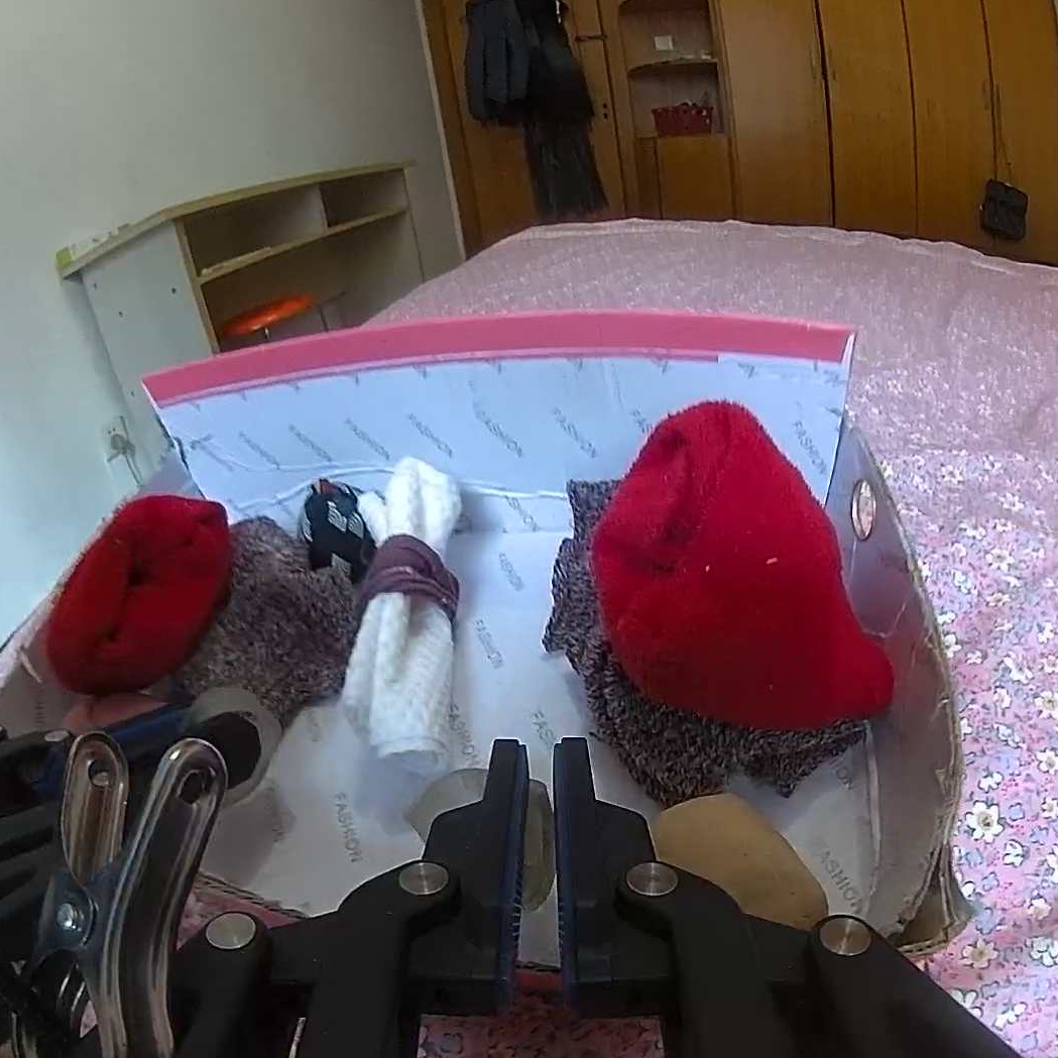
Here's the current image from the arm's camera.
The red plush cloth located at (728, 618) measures 5.9 centimetres across.
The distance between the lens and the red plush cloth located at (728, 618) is 13.0 centimetres.
